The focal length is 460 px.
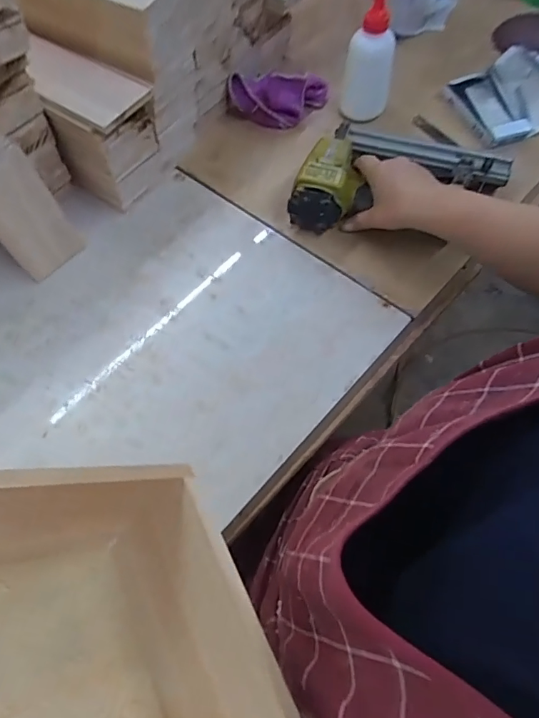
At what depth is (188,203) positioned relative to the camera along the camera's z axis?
1.959 ft

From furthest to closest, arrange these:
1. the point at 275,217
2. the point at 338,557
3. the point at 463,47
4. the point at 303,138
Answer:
the point at 463,47, the point at 303,138, the point at 275,217, the point at 338,557

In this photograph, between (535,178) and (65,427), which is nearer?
(65,427)

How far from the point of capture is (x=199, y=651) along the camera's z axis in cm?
21.3

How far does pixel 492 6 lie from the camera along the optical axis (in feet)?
2.494

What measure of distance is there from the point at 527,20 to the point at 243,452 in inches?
30.86

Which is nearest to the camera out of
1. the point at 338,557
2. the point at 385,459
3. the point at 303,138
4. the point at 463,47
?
the point at 338,557

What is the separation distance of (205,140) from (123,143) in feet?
0.460

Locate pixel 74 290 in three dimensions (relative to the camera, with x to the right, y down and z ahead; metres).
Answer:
(-0.233, -0.079, 0.534)

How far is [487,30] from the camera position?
29.84 inches

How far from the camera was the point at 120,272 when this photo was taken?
553 millimetres

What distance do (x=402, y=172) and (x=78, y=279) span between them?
1.241ft

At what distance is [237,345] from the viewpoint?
0.503 metres

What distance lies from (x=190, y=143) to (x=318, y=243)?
226mm

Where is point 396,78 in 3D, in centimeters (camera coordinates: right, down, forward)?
(20.3, -45.6, 80.4)

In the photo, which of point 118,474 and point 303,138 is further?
point 303,138

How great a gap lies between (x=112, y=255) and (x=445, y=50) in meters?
0.626

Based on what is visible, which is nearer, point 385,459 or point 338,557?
point 338,557

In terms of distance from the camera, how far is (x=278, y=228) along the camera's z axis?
0.575 m

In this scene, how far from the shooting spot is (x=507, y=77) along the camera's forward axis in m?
0.659

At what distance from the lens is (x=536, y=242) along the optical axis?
1.517 feet

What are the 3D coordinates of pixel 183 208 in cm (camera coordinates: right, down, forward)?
(-11.4, -18.9, 59.4)

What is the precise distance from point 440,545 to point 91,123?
0.515 metres
